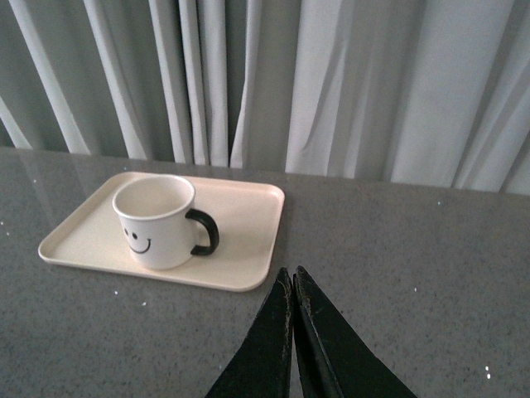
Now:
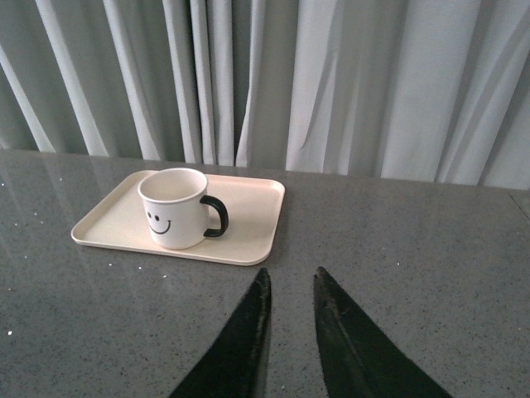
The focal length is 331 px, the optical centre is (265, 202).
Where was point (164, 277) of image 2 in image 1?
[143, 305]
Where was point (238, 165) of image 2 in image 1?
[233, 166]
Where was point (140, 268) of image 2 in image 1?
[116, 293]
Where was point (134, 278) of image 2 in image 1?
[108, 306]
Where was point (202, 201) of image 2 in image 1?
[188, 215]
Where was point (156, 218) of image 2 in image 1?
[134, 236]
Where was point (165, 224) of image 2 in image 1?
[144, 243]
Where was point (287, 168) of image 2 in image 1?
[287, 170]
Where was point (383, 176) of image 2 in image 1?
[393, 179]
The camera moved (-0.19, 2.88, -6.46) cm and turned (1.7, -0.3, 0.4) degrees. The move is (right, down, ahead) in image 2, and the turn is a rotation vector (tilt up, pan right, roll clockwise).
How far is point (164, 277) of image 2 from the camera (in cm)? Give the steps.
Same point in image 1: (143, 305)
Lens distortion: small
With the camera's turn undone = (143, 305) rotated by (-1.7, 0.3, -0.4) degrees = (145, 317)
Shift in y = 317 - 277 = 40 px
Pixels from centre = 317 - 202 = 115 px
Depth = (focal length × move down - pixels from centre × move ahead) / shift = (331 × 2.88 - 115 × (-6.46)) / 40 = (953.28 - (-742.9)) / 40 = 1696.18 / 40 = 42.4 cm
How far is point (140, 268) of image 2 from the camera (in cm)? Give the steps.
Same point in image 1: (116, 293)
Lens distortion: small
With the camera's turn undone = (116, 293) rotated by (-1.7, 0.3, -0.4) degrees = (117, 304)
Shift in y = 304 - 268 = 36 px
Pixels from centre = 304 - 202 = 102 px
Depth = (focal length × move down - pixels from centre × move ahead) / shift = (331 × 2.88 - 102 × (-6.46)) / 36 = (953.28 - (-658.92)) / 36 = 1612.2 / 36 = 44.8 cm
